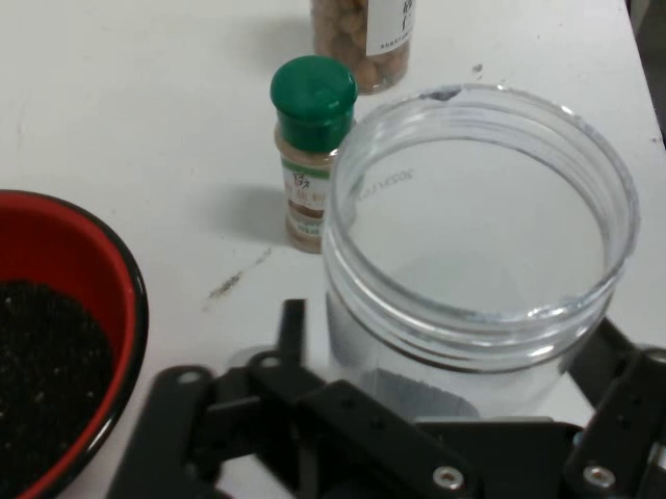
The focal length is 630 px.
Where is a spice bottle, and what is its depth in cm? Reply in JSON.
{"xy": [366, 33], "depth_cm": 36.3}
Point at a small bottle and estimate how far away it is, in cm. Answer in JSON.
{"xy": [313, 88], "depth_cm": 25.6}
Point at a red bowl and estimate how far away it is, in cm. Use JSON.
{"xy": [56, 244], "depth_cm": 28.7}
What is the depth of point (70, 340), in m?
0.28
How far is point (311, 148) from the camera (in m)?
0.27
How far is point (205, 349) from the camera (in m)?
0.30
